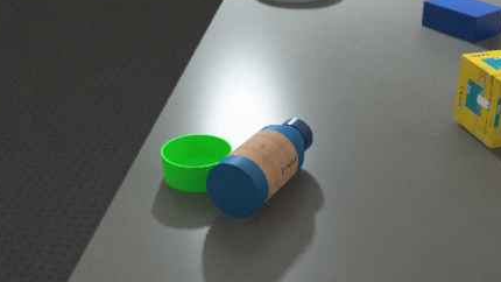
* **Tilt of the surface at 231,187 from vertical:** 0°
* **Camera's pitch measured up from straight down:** 63°
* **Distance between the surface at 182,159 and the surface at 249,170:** 4.5 inches
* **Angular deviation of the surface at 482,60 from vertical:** 89°
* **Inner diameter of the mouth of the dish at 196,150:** 2.2 inches
